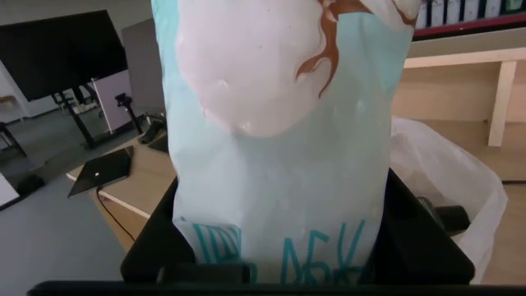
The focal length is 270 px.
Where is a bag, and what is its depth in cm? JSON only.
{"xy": [448, 177], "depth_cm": 34.7}
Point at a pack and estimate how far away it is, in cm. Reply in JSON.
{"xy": [279, 140], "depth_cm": 6.1}
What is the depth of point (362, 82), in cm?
6.2
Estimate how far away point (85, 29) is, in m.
2.580
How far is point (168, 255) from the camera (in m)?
0.070
